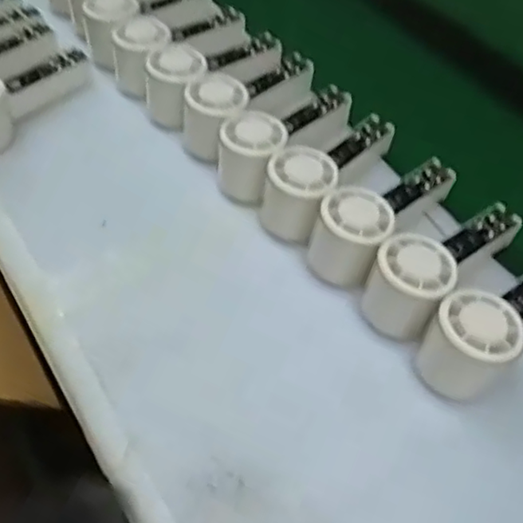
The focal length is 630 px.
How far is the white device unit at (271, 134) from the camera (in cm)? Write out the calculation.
Edges: (219, 189), (336, 86)
Actual size ≈ 14.0 cm
Apparent size = √((336 − 219)² + (189 − 86)²) = 156 px
Depth = focal length × actual size / apparent size = 630 × 14.0 / 156 = 56.5 cm
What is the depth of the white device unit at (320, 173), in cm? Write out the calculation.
Edges: (375, 114), (270, 233)
Actual size ≈ 13.7 cm
Apparent size = √((375 − 270)² + (233 − 114)²) = 159 px
Depth = focal length × actual size / apparent size = 630 × 13.7 / 159 = 54.3 cm
